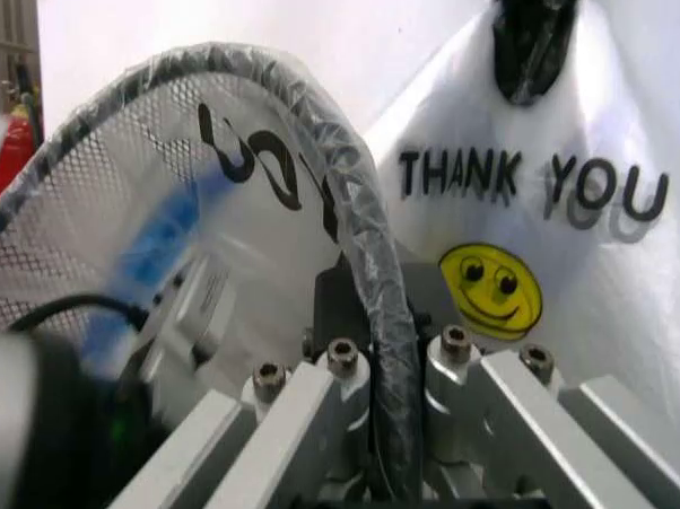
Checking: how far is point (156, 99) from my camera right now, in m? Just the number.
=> 0.149
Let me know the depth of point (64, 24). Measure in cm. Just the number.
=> 60.0
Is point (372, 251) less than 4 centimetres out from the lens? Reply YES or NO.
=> NO
